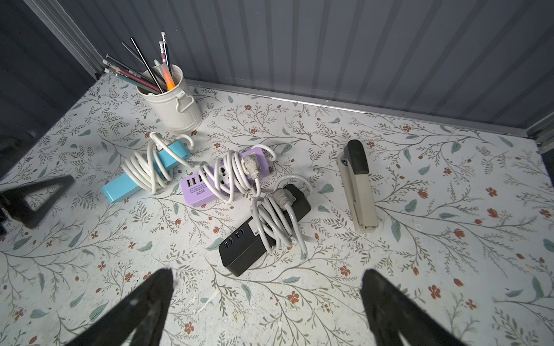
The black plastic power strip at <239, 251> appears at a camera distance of 29.0 centimeters.
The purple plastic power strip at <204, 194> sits 33.9 centimeters from the camera.
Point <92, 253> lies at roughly 35.8 centimeters from the camera.
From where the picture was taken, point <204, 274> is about 32.5 centimeters away.
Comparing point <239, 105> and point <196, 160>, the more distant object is point <239, 105>.
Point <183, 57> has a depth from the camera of 53.7 centimeters.
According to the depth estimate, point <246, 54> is 47.3 centimeters from the camera.
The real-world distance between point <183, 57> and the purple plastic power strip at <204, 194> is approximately 40.5 centimeters.
